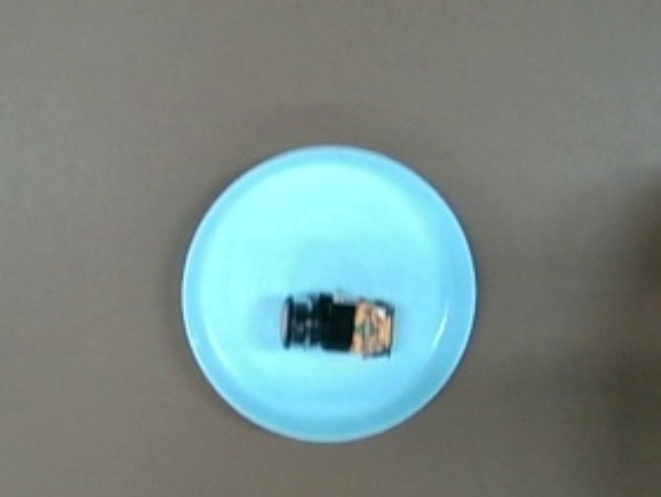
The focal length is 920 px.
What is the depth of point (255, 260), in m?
0.59
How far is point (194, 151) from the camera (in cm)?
58.8
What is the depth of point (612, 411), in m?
0.61
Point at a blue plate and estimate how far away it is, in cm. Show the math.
Location: (323, 217)
Opposite edges: (224, 398), (433, 188)
Size in the image = √((433 - 224)² + (398 - 188)²) = 296 px
Real size ≈ 18.8 cm
Depth = focal length · real size / size in the image = 920 · 18.8 / 296 = 58.4 cm
